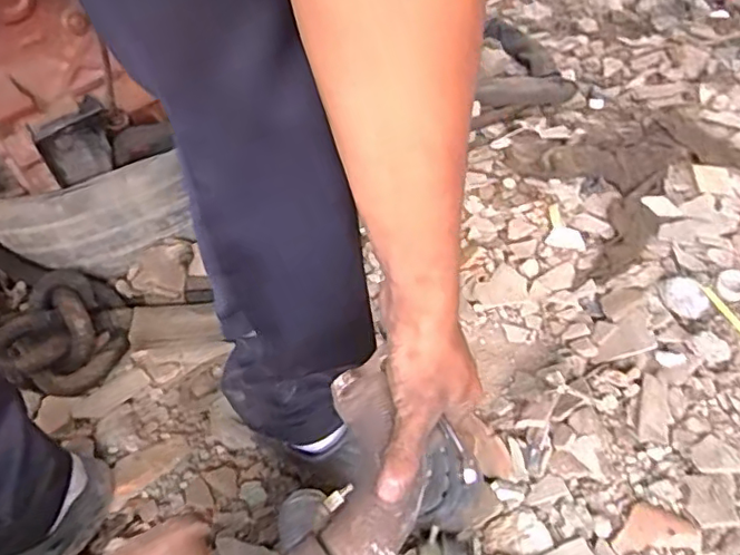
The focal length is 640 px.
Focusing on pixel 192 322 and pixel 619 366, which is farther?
pixel 192 322

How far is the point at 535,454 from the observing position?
68.1 cm

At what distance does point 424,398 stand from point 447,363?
0.090ft

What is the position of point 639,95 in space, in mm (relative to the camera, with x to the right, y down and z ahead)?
(570, -385, 1356)

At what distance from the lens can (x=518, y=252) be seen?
966 millimetres

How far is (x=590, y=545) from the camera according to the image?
602 mm

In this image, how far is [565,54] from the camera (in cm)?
154.6

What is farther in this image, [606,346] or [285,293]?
[606,346]

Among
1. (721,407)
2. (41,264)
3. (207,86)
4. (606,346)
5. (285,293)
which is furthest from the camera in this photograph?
(41,264)

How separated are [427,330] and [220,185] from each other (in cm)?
17.1

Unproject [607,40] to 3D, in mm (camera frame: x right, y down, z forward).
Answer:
(588, -584, 1587)

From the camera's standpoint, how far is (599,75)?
144.8 cm

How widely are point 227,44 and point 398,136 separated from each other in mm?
112

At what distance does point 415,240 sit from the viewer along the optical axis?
356 mm

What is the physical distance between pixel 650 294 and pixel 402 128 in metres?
0.675

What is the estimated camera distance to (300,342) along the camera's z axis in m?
0.504

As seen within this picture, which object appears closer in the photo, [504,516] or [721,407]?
[504,516]

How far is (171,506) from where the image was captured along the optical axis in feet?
2.237

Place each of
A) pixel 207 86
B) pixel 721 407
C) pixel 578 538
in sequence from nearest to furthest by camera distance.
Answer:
1. pixel 207 86
2. pixel 578 538
3. pixel 721 407

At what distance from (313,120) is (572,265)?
65.5cm

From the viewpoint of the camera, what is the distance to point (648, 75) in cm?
144.2

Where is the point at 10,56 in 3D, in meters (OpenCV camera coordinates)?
(-0.471, -0.290, 0.857)

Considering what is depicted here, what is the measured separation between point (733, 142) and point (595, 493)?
2.737ft
